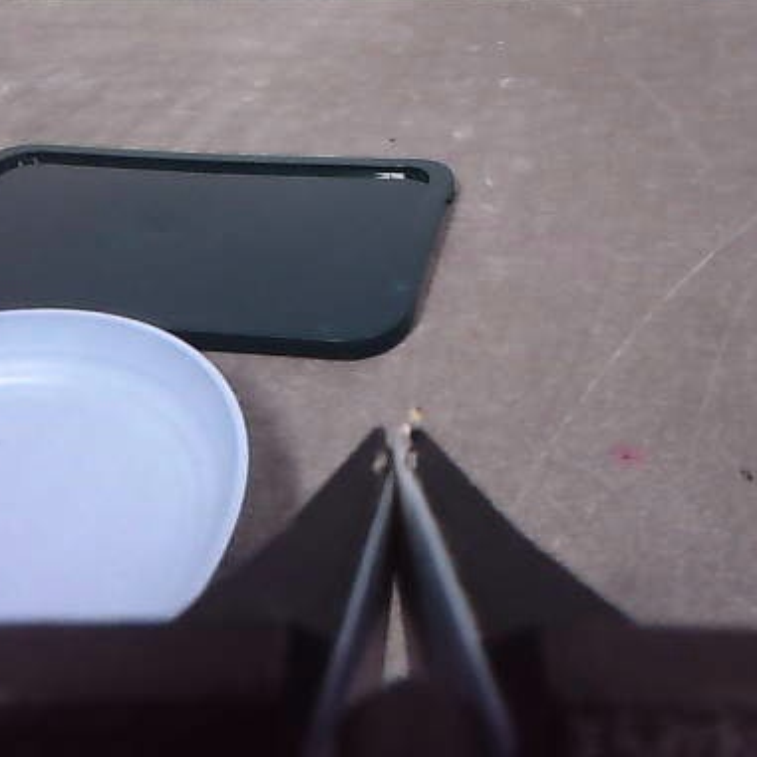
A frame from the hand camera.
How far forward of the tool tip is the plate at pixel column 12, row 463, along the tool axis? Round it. Around 16cm forward.
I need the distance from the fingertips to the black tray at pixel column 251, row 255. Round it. The black tray at pixel column 251, row 255 is 30cm away.
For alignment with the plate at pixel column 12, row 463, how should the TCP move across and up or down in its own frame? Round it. Aligning the claw with the plate at pixel column 12, row 463 in the gripper's own frame takes 13cm to the left and 10cm down.
